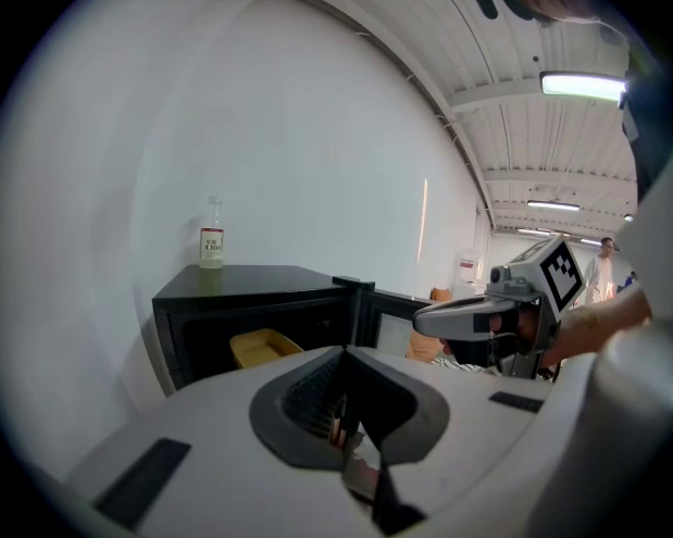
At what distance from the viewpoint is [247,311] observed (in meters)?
0.225

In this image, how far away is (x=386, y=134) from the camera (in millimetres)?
837

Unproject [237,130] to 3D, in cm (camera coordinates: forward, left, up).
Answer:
(41.0, 34.2, 47.2)

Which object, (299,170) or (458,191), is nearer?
(299,170)

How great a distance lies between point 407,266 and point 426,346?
23.83 inches

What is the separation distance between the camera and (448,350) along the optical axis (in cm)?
16.6

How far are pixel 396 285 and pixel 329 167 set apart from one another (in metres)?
0.854

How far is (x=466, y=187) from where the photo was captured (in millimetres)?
2004

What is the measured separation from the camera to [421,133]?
107.9cm

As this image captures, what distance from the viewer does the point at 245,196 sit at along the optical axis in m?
0.483

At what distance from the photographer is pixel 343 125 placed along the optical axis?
65.3cm

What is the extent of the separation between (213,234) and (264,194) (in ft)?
0.784

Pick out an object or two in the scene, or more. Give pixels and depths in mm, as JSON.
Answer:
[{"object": "container", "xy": [261, 346], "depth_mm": 356}]

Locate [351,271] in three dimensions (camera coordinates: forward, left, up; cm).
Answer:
(83.7, -7.8, -1.1)

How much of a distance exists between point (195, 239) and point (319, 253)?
0.464 meters

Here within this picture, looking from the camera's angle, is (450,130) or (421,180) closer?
(421,180)

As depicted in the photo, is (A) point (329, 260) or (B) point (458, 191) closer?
(A) point (329, 260)

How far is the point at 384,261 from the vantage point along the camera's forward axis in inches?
38.79
